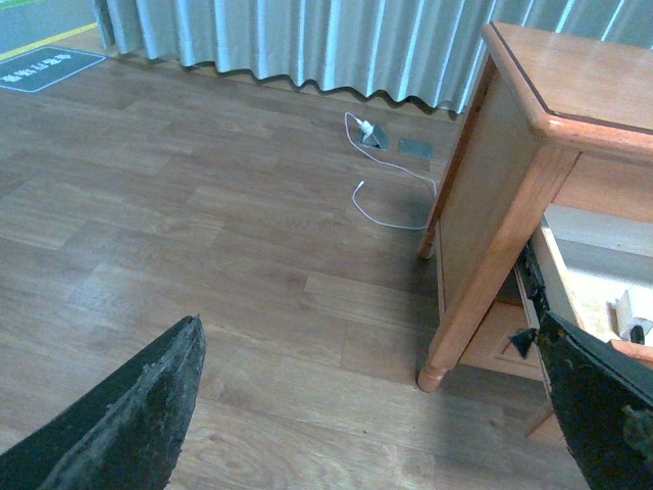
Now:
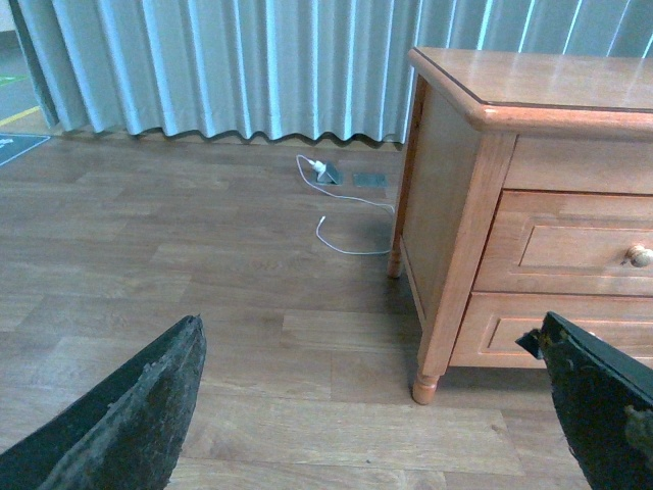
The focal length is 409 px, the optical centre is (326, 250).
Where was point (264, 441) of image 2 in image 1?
[271, 395]
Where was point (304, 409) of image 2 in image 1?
[313, 372]
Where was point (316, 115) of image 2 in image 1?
[372, 71]
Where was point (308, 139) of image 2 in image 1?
[360, 95]
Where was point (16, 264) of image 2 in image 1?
[64, 185]
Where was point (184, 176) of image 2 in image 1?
[230, 117]
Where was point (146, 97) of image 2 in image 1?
[202, 28]
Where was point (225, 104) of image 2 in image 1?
[281, 46]
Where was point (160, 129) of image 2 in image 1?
[213, 63]
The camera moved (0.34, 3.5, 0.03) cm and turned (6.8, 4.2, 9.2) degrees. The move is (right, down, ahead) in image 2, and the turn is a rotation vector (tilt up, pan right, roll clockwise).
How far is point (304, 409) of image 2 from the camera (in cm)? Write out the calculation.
Match in image 1: (313, 372)
Lens distortion: small
With the camera's turn undone = (313, 372) rotated by (-6.8, -4.2, -9.2) degrees = (306, 430)
Disparity in y = 430 - 409 = 21 px
Pixels from centre = 430 - 250 = 180 px
Depth = (focal length * move down - pixels from centre * move ahead) / disparity = (409 * 3.5 - 180 * 0.03) / 21 = (1431.5 - 5.4) / 21 = 1426.1 / 21 = 67.9 cm
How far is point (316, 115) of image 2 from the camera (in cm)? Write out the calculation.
Match in image 1: (372, 71)
Lens distortion: small
With the camera's turn undone = (372, 71) rotated by (-6.8, -4.2, -9.2) degrees = (317, 124)
Disparity in y = 124 - 115 = 9 px, too small to triangulate
Estimated depth: about 171.0 cm
